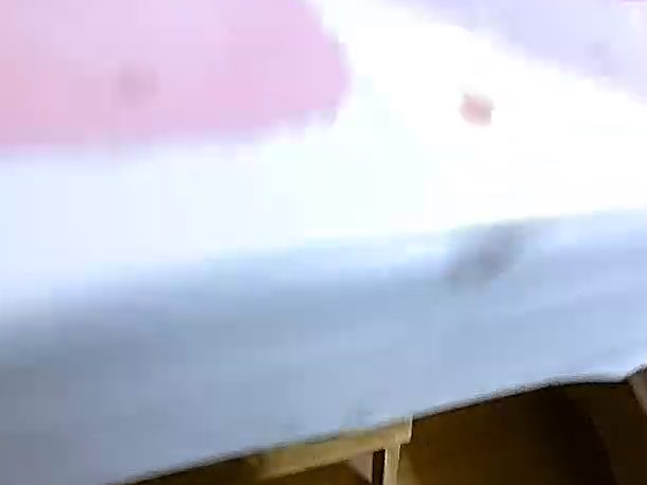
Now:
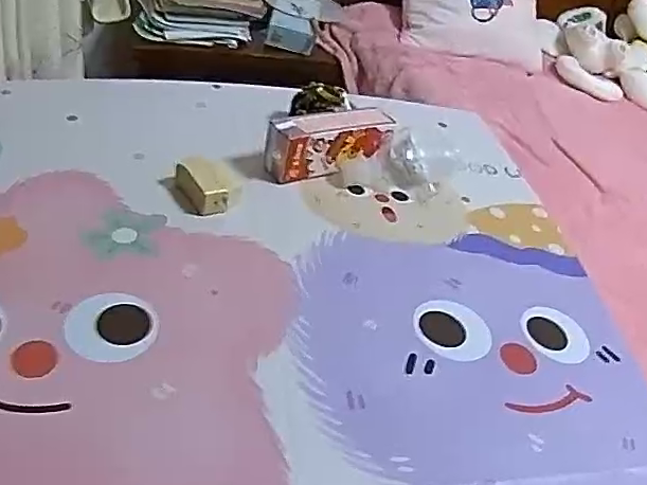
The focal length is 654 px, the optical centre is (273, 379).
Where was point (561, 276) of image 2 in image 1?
out of view
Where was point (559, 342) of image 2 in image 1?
out of view
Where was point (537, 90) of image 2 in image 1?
out of view
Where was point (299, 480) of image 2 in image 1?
[343, 32]
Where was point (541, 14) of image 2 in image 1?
out of view
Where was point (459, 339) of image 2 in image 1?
out of view
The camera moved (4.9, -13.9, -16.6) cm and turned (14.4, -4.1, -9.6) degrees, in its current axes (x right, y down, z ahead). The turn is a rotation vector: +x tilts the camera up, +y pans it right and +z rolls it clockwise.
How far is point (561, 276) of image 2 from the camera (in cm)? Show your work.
Same point in image 1: out of view, so can't triangulate
Depth by eye ≈ 62.5 cm
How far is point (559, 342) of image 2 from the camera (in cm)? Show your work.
Same point in image 1: out of view, so can't triangulate
Depth by eye ≈ 55.8 cm
